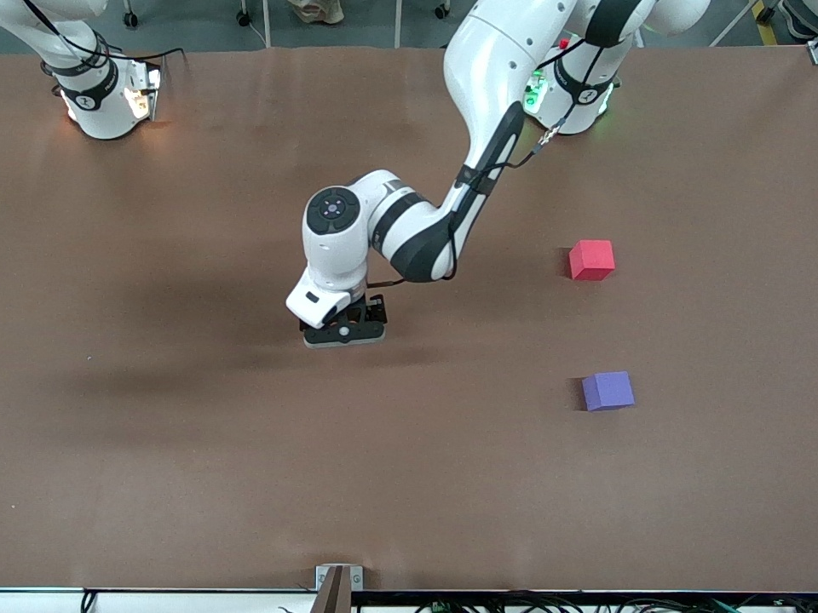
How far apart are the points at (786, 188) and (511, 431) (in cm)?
83.6
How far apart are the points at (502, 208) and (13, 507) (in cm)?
112.0
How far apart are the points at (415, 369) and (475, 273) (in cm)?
24.8
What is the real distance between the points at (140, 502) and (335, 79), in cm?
100.6
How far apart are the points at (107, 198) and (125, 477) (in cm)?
59.9
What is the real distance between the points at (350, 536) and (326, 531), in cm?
4.3
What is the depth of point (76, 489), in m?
1.022
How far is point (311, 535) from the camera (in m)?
0.983
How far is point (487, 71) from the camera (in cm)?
66.2
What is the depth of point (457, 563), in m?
0.967
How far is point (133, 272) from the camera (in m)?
1.177
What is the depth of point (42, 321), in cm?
114.0
